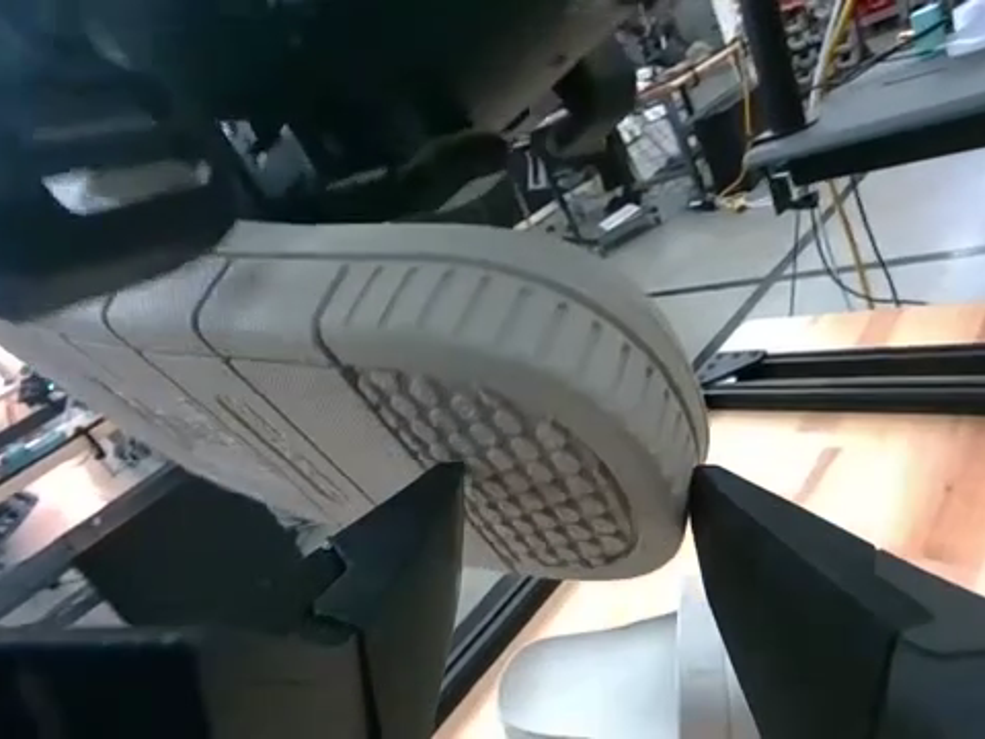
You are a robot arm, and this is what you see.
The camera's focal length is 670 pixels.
depth reading for the grey slide at (x=345, y=356) - 4 in
the grey slide at (x=345, y=356) side relative to gripper (left/right) - Left
vertical error from the gripper's centerline to the grey slide at (x=345, y=356), wrist view - Up 1 in
